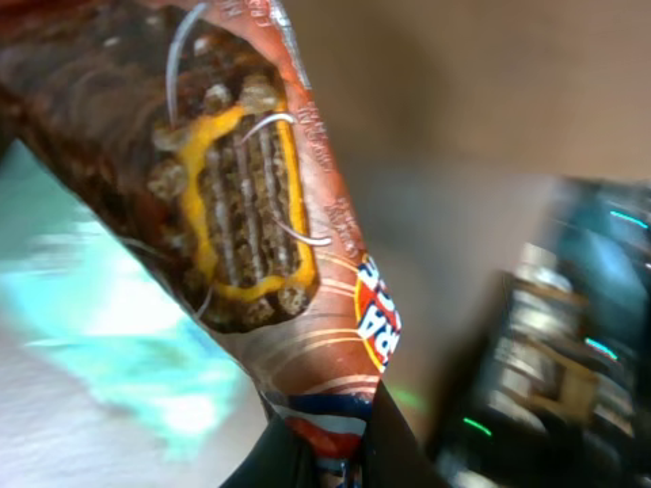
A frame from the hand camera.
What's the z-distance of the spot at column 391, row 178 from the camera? 28.9 centimetres
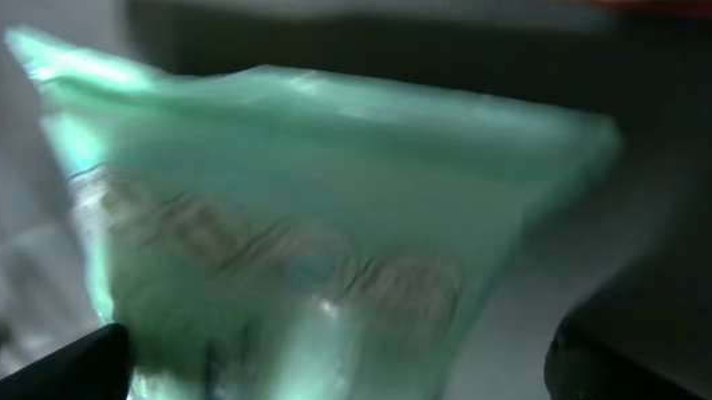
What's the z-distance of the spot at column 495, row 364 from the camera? 10.2 centimetres
